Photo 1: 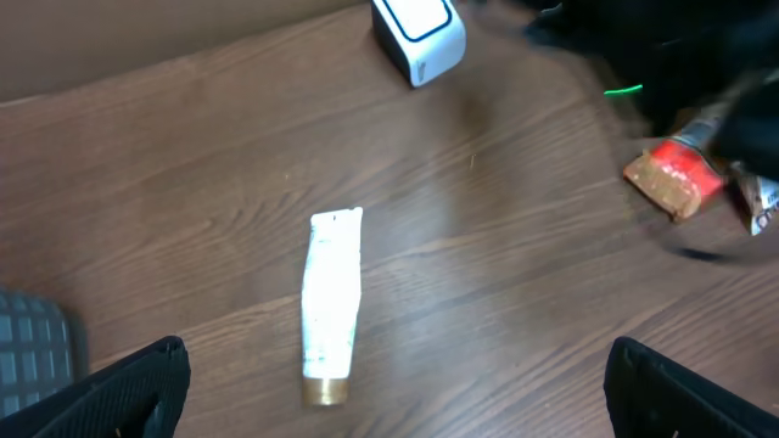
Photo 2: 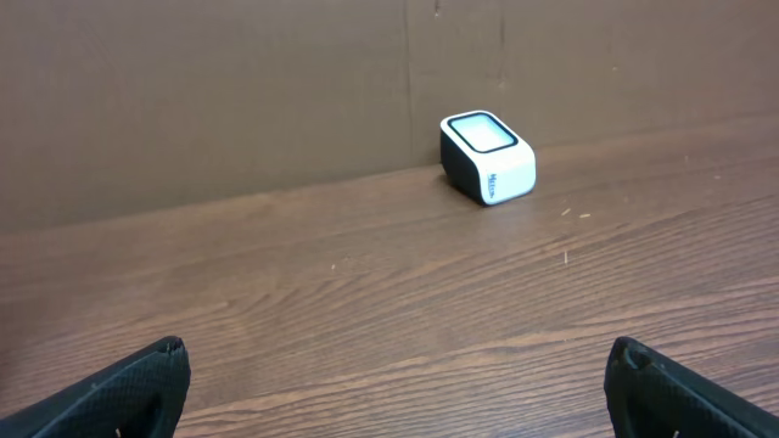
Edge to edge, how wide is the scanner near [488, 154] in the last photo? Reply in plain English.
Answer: Something like 0.11 meters.
